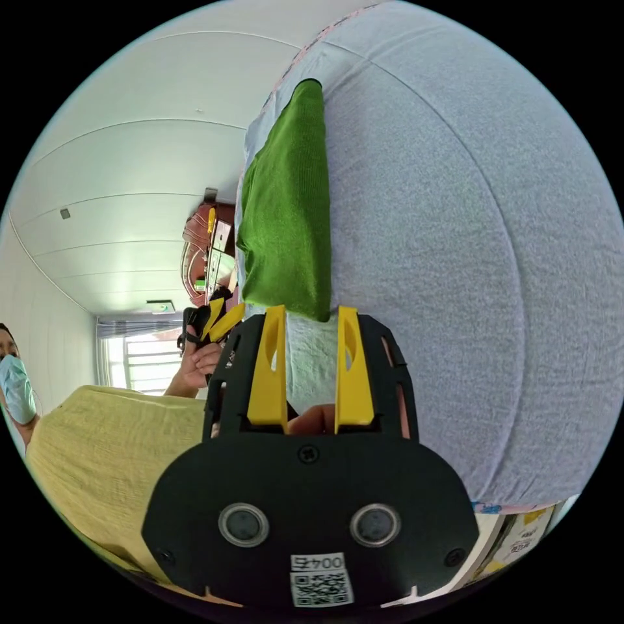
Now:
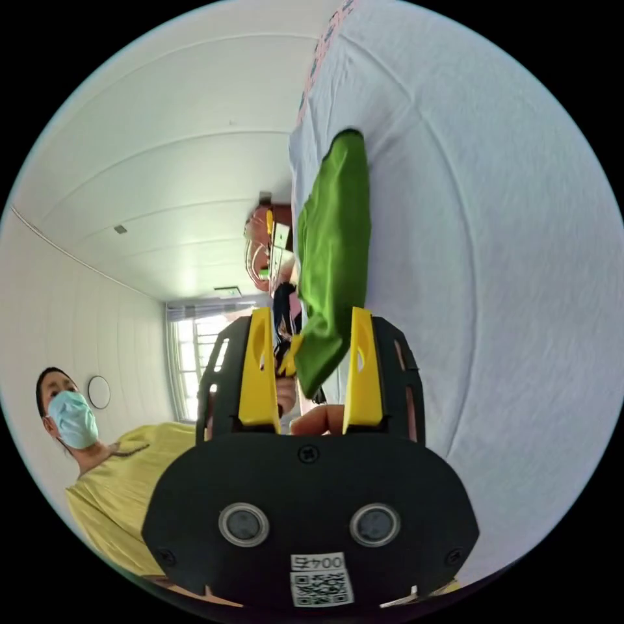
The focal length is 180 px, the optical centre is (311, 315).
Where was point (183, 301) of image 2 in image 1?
[114, 316]
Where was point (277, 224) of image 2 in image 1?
[218, 222]
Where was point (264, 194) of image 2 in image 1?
[209, 190]
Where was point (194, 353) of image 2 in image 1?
[125, 376]
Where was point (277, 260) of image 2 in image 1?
[215, 266]
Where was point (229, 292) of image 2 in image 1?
[163, 306]
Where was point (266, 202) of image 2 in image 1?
[210, 199]
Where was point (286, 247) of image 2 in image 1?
[226, 250]
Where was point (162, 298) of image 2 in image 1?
[93, 310]
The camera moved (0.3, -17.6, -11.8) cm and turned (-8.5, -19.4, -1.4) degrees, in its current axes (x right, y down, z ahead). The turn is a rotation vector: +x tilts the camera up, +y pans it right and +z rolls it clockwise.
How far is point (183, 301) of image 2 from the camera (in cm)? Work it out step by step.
Same point in image 1: (114, 316)
Lens distortion: too large to triangulate
Depth ≈ 345.4 cm
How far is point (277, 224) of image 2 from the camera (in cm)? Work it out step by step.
Same point in image 1: (218, 222)
Lens distortion: too large to triangulate
Depth ≈ 139.1 cm
